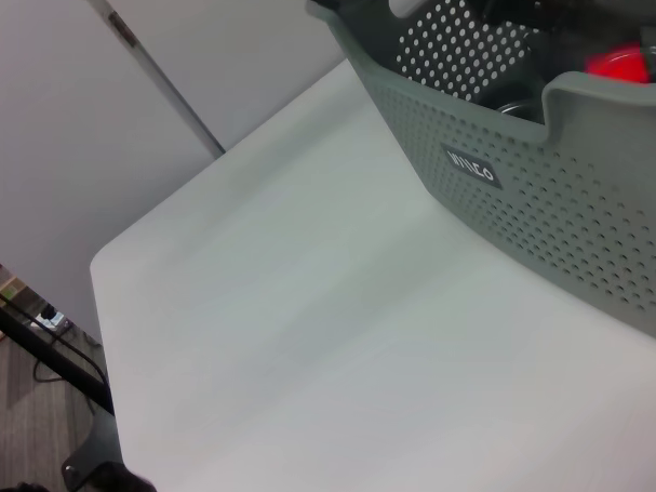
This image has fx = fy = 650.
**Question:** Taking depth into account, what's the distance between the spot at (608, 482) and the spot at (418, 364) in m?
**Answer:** Roughly 0.145 m

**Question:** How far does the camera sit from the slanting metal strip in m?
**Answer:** Roughly 0.805 m

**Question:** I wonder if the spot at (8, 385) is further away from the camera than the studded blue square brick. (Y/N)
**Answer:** Not in the image

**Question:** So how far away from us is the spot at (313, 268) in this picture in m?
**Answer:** Roughly 0.581 m

